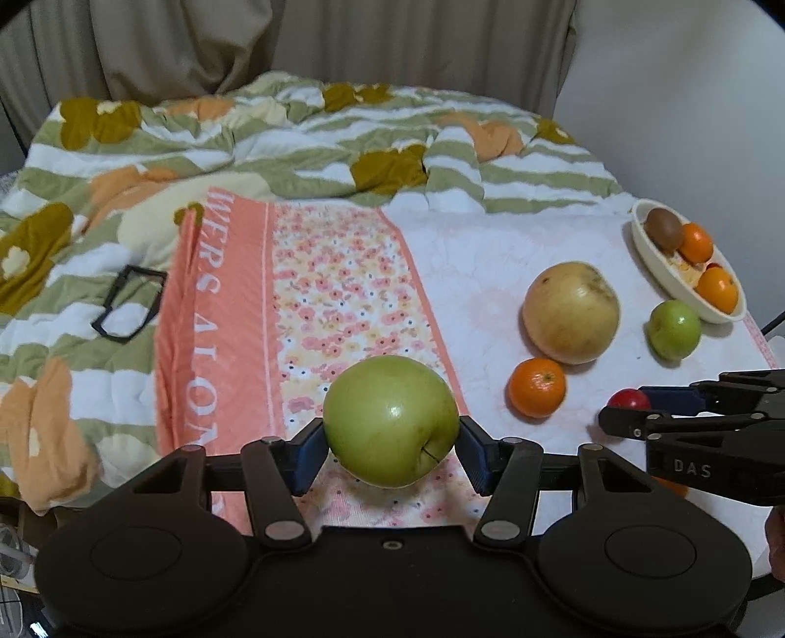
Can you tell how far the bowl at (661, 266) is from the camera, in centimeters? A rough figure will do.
30
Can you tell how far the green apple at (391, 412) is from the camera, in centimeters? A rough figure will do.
12
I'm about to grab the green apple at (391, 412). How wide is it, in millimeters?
50
